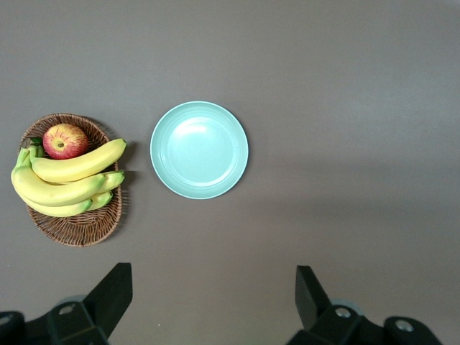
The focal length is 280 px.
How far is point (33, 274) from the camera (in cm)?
64.1
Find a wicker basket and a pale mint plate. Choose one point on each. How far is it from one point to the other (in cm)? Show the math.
Wicker basket: at (79, 226), depth ≈ 60.7 cm
Pale mint plate: at (198, 150), depth ≈ 58.2 cm
Offset in the image plane ≈ 31.2 cm
Depth offset = 60.7 − 58.2 = 2.5 cm
Straight-line distance = √(offset in the image plane² + depth offset²) = √(31.2² + 2.5²) = 31.3 cm
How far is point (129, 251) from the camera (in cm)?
62.8
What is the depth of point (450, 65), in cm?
55.1
